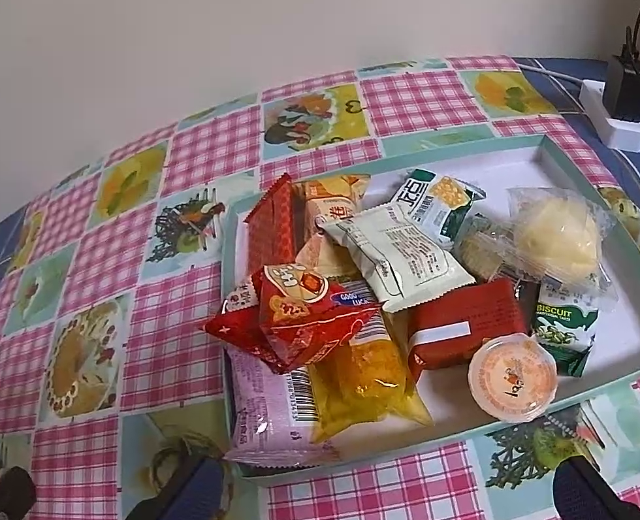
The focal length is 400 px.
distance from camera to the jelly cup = 18.2 cm.
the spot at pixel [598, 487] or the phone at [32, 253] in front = No phone in view.
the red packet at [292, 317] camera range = 18.4 cm.
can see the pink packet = 1.
